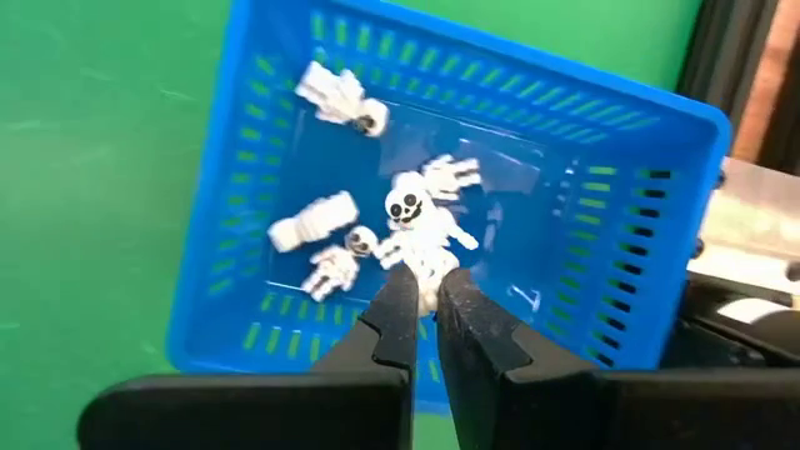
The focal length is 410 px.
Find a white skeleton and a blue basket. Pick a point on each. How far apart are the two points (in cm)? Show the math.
White skeleton: at (334, 275), depth: about 16.1 cm
Blue basket: at (598, 149), depth: about 16.7 cm
Offset across the image: about 11.9 cm
Depth offset = 16.7 - 16.1 = 0.6 cm
Total distance = sqrt(offset across the image^2 + depth offset^2) = sqrt(11.9^2 + 0.6^2) = 11.9 cm
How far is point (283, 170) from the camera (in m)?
0.159
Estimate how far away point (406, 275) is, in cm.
10.0
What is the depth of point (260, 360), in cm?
12.6
